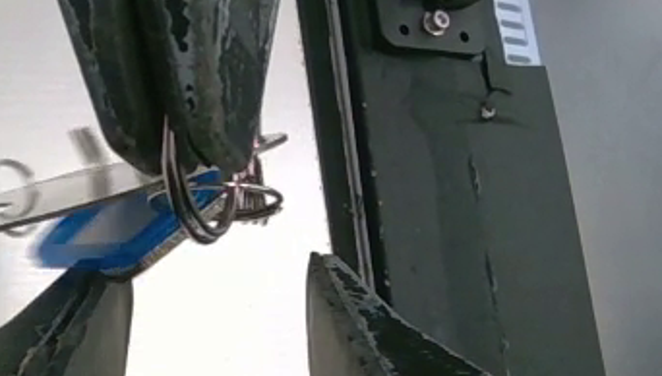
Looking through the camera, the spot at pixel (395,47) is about 436 millimeters away.
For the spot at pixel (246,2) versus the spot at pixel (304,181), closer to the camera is the spot at pixel (246,2).
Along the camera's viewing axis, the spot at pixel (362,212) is 413 millimeters out.
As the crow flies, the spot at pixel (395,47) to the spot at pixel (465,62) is 49 millimeters.
